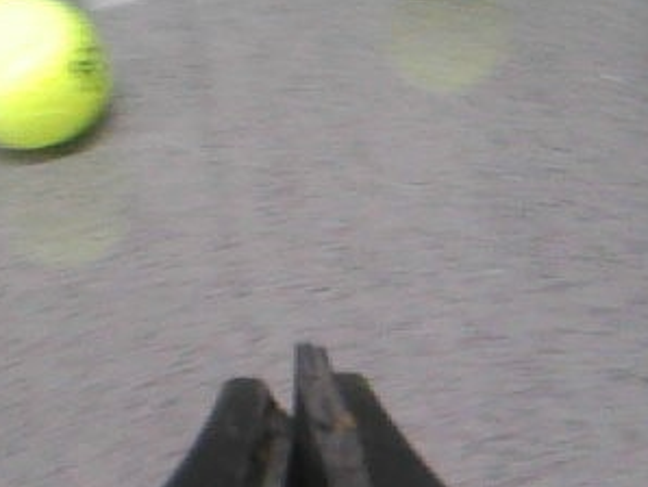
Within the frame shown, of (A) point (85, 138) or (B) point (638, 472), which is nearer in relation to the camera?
(B) point (638, 472)

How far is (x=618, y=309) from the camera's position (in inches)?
14.22

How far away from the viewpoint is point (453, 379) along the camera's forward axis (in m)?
0.344

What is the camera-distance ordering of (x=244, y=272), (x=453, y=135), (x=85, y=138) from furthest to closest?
(x=85, y=138) > (x=453, y=135) > (x=244, y=272)

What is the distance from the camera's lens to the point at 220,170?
1.484ft

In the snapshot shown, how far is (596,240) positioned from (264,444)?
1.011 feet

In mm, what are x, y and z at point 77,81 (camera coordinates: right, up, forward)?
(-105, 69, 449)

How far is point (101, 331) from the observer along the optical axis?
1.248 feet

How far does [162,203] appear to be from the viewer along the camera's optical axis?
439 millimetres

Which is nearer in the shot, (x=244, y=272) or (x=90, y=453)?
(x=90, y=453)

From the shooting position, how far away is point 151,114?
0.495 metres

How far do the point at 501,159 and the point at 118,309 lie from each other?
0.165 m

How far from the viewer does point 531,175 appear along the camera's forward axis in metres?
0.425

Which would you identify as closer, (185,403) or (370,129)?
(185,403)

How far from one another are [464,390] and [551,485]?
0.043 metres

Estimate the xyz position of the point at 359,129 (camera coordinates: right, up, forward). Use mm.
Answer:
(16, 50, 465)

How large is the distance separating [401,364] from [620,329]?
0.073 m

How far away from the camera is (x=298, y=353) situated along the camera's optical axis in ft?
0.408

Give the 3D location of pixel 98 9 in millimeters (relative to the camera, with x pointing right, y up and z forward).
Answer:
(-126, 131, 589)

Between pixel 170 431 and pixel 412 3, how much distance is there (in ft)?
0.973

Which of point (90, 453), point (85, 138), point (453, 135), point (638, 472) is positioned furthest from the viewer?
point (85, 138)

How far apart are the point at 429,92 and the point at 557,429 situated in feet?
0.663

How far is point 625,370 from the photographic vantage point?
339 millimetres
